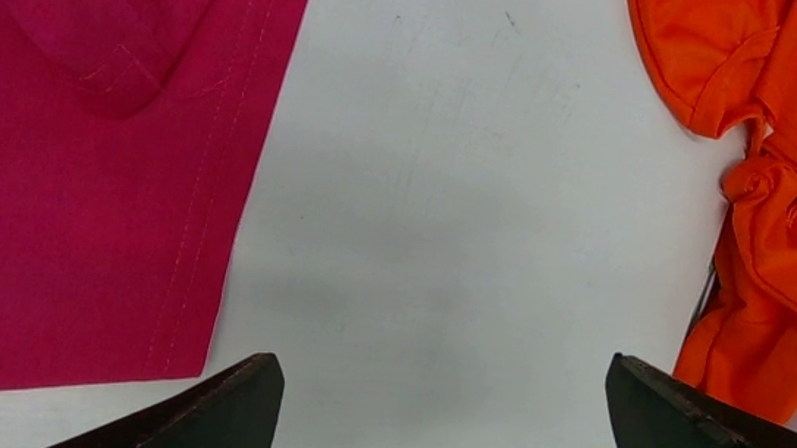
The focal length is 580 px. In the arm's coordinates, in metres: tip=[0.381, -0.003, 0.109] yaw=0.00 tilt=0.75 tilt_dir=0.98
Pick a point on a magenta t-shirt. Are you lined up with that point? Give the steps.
Magenta t-shirt: pixel (107, 157)
Going straight down, the gripper lands at: (325, 280)
Error right in the picture ≈ -0.073 m
Error up in the picture ≈ 0.053 m
Picture right, in the arm's axes = (cos(yaw), sin(yaw)) = (cos(0.00), sin(0.00)) = (1.000, 0.000)
Picture up, in the arm's axes = (-sin(yaw), cos(yaw)) = (0.000, 1.000)
Move = error right × picture right + error up × picture up = -0.073 × (1.000, 0.000) + 0.053 × (0.000, 1.000) = (-0.073, 0.053) m
Target = tip + move = (0.381, -0.003) + (-0.073, 0.053) = (0.308, 0.050) m
Length of the move = √((-0.073)² + 0.053²) = 0.090 m
Lined up (within 0.02 m)? 0.090 ≥ 0.02, so no
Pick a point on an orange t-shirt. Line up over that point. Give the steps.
Orange t-shirt: pixel (768, 85)
Going straight down, the gripper lands at: (325, 280)
Error right in the picture ≈ 0.253 m
Error up in the picture ≈ 0.083 m
Picture right, in the arm's axes = (cos(yaw), sin(yaw)) = (cos(0.00), sin(0.00)) = (1.000, 0.000)
Picture up, in the arm's axes = (-sin(yaw), cos(yaw)) = (0.000, 1.000)
Move = error right × picture right + error up × picture up = 0.253 × (1.000, 0.000) + 0.083 × (0.000, 1.000) = (0.253, 0.083) m
Target = tip + move = (0.381, -0.003) + (0.253, 0.083) = (0.634, 0.080) m
Length of the move = √(0.253² + 0.083²) = 0.266 m
Already lined up (within 0.02 m)? 0.266 ≥ 0.02, so no
